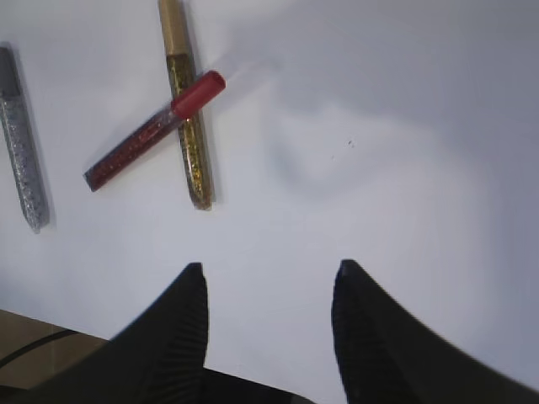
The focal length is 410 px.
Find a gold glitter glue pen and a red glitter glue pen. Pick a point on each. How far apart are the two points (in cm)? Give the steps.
Gold glitter glue pen: at (180, 65), depth ≈ 24.6 cm
Red glitter glue pen: at (210, 84), depth ≈ 22.3 cm
Difference in the image plane ≈ 2.7 cm
Depth difference = 24.6 - 22.3 = 2.3 cm
Straight-line distance = √(difference in the image plane² + depth difference²) = √(2.7² + 2.3²) = 3.5 cm
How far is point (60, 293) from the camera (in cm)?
32.4
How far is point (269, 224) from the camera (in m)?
0.266
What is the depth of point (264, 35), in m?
0.240
